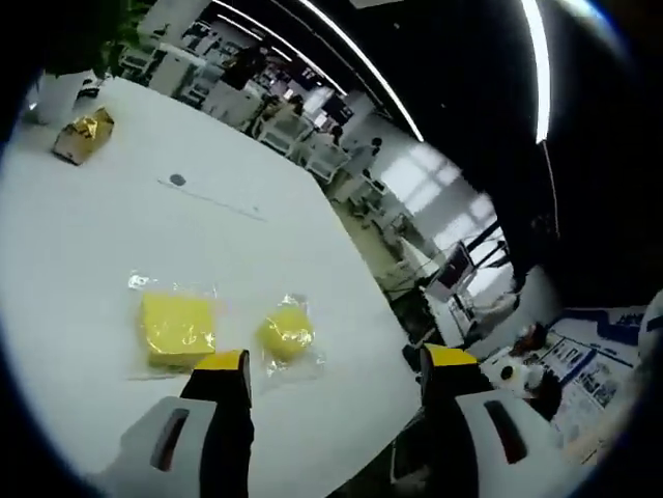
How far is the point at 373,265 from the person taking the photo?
3.391 m

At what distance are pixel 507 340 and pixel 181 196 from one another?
4.613m

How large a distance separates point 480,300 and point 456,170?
2.935m

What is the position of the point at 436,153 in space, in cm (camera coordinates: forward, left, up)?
(464.9, -246.0, 237.2)

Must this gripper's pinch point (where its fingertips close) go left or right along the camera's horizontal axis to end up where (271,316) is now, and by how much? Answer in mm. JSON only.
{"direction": "left", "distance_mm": 93}

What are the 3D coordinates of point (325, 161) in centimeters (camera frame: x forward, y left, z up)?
(300.4, 15.9, 127.2)

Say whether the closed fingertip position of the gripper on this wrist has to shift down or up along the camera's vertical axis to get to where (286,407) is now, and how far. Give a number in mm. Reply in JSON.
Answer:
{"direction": "down", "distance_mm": 170}

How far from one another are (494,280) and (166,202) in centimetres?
475.3

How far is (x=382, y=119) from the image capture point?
18.224ft

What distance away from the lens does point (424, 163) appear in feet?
15.708

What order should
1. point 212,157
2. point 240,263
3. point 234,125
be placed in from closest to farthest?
1. point 240,263
2. point 212,157
3. point 234,125

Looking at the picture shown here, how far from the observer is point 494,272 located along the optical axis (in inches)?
139.58

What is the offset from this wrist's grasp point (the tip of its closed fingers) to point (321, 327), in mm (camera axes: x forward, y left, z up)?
(302, 28, -107)

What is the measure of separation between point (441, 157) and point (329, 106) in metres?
3.065

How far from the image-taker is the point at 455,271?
2.776ft

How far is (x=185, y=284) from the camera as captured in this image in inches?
10.19

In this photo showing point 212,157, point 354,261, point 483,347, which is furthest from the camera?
point 483,347

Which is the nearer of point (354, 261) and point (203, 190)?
point (203, 190)

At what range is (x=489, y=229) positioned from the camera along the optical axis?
2.648ft

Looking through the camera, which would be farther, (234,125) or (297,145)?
(297,145)

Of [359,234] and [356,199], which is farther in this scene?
[356,199]

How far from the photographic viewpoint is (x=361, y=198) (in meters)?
4.713

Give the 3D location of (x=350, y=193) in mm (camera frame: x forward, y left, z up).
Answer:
(4294, -276, 1115)

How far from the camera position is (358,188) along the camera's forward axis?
15.200 feet

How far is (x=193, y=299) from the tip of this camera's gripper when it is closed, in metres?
0.193

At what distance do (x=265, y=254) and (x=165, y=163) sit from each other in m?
0.330

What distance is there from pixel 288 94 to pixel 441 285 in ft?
10.933
